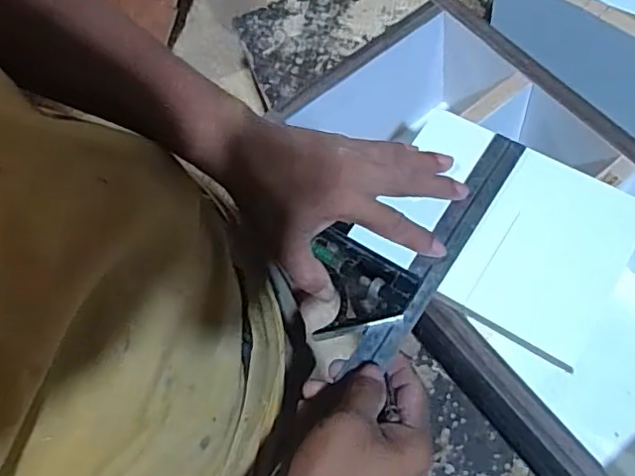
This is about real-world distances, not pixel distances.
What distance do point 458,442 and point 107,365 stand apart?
0.340 m

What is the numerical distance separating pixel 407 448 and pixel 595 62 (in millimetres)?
397

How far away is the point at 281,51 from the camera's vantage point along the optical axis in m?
0.717

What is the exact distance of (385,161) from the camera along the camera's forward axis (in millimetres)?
398

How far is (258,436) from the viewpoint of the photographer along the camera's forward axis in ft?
1.390

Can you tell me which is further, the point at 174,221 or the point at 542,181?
the point at 542,181

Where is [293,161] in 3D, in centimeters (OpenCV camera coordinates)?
(-1.4, -5.0, 37.4)

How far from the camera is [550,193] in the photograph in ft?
1.316

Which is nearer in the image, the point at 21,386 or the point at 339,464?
the point at 21,386

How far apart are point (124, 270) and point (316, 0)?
572mm

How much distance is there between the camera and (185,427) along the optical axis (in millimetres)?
302

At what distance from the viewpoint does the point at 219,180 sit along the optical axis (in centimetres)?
38.3

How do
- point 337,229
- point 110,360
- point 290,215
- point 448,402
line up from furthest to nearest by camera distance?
point 448,402
point 337,229
point 290,215
point 110,360

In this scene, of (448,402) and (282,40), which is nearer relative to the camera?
(448,402)

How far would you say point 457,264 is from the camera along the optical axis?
1.289 ft

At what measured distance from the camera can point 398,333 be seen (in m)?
0.383

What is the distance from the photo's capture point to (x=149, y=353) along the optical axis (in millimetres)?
280

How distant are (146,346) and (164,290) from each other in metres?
0.029

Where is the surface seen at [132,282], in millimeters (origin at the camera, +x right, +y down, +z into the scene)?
(-84, 20, 277)

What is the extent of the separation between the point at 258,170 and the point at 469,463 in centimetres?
31.5

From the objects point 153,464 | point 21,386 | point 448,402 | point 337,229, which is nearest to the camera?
point 21,386

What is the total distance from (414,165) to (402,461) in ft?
0.656

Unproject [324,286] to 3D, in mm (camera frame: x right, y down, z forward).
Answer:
(7, 33, 397)
